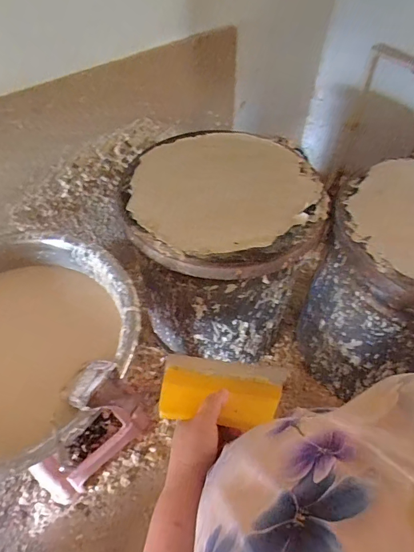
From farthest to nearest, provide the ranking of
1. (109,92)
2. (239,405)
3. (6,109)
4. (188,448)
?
(109,92) > (6,109) > (239,405) > (188,448)

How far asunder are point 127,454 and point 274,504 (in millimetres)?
1172

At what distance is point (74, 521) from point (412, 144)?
1.907m

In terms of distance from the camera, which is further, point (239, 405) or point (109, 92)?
point (109, 92)

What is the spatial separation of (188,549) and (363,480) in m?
0.206

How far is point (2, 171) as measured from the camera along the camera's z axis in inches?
43.65

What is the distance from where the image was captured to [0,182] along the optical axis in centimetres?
112.7

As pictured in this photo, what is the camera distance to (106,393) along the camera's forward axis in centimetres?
71.1

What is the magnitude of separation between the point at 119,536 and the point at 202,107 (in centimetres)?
151.8

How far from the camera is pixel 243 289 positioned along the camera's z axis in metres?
1.000

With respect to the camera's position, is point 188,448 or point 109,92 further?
point 109,92

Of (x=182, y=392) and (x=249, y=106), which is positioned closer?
(x=182, y=392)

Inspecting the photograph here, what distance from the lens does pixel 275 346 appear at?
1.448m

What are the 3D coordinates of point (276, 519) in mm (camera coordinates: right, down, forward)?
(39, 136, 210)

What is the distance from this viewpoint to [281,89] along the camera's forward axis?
141.7cm

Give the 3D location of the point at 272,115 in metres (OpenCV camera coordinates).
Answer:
(0.278, -0.684, 1.603)

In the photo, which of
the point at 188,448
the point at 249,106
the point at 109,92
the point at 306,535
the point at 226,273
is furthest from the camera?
the point at 249,106

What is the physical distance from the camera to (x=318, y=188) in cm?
99.8

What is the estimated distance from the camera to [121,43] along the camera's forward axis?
3.198ft

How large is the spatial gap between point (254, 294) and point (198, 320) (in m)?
0.202

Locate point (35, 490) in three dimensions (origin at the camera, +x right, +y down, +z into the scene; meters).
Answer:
(-0.548, 0.684, 1.201)

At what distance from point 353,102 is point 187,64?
609mm

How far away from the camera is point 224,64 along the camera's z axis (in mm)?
1195
